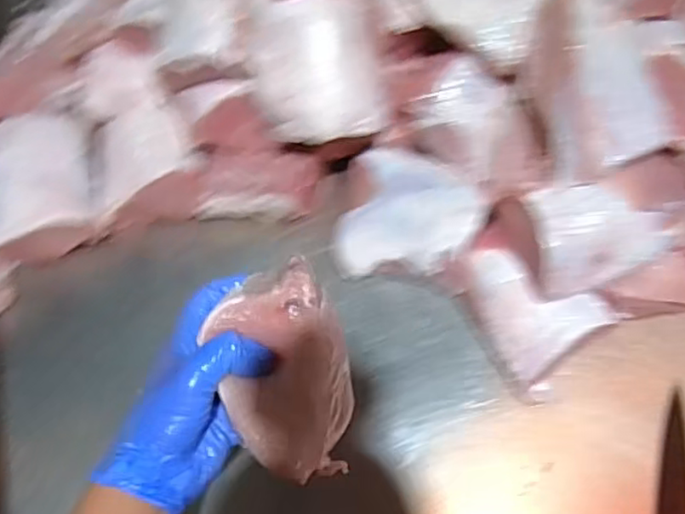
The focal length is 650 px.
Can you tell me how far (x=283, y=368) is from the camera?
0.395 m

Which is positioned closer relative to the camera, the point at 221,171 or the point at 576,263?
the point at 576,263

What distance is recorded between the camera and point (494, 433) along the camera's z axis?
614 mm

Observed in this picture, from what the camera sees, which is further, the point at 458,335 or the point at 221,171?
the point at 221,171

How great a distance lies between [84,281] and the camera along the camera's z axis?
2.466 ft

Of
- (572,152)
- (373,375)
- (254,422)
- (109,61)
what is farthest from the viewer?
(109,61)

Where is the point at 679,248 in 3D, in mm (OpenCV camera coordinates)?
(321, -9, 603)

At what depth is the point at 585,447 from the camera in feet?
1.930

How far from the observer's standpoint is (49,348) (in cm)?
72.2

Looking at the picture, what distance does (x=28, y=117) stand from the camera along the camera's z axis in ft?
2.659

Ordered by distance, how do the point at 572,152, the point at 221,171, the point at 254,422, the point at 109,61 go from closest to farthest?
the point at 254,422 → the point at 572,152 → the point at 221,171 → the point at 109,61

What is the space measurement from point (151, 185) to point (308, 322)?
385 millimetres

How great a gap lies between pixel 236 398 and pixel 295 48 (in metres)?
0.363

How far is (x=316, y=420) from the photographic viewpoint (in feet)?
1.315

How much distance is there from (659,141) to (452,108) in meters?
0.211

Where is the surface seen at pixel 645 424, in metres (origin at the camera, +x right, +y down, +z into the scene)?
(0.282, 0.156, 0.592)

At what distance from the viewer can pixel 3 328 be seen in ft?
2.367

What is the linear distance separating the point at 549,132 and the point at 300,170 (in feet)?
0.843

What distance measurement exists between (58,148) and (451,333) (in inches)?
19.74

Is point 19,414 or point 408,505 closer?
point 408,505

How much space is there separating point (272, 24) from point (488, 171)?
0.264 metres

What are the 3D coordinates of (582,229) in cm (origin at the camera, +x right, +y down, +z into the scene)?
(21.6, -2.5, 57.5)

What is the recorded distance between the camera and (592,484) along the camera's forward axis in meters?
0.573
